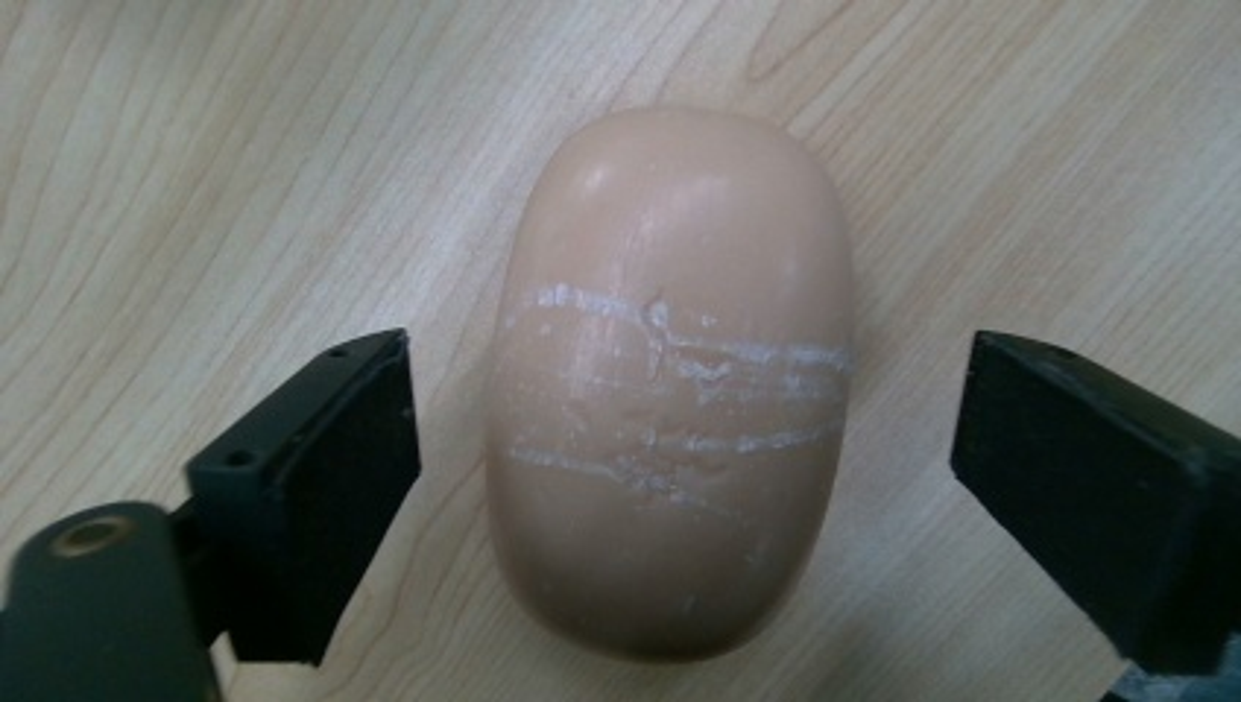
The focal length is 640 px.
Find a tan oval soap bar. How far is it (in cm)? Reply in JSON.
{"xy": [668, 372], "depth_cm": 9.4}
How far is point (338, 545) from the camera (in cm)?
7.4
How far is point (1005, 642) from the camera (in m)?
0.125
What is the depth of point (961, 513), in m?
0.123
